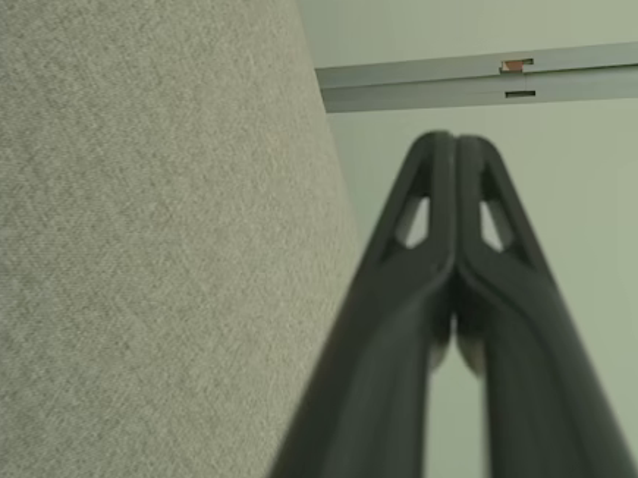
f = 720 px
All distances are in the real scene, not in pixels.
Q: Measure how far point x=266, y=383 and point x=376, y=72 are from each other.
A: Just about 0.519 m.
Q: depth from camera for point x=277, y=170
A: 0.357 m, roughly.
Q: For point x=254, y=75 and point x=590, y=145, which is farther from the camera?
A: I'd go with point x=590, y=145.
Q: Measure the straight-line distance from point x=442, y=71 to point x=239, y=57.
A: I get 0.487 m.
Q: I'd like the distance from the camera to point x=266, y=383.
A: 0.337 m or so.
Q: Depth reading at point x=442, y=71?
A: Somewhere near 0.764 m.
